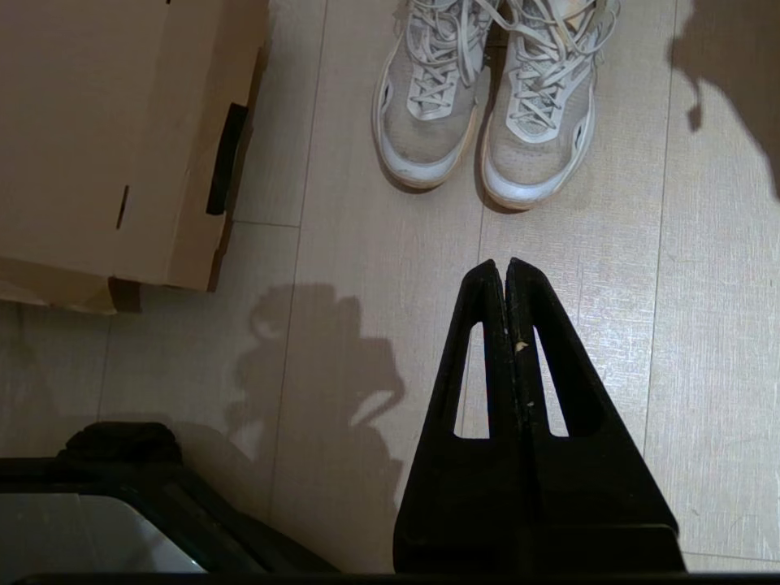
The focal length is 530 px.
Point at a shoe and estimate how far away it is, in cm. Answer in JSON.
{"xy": [560, 29], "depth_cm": 50.7}
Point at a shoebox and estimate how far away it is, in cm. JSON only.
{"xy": [94, 90], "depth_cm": 47.5}
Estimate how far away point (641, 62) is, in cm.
60.1
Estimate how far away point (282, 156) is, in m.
0.60
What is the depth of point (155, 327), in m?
0.59
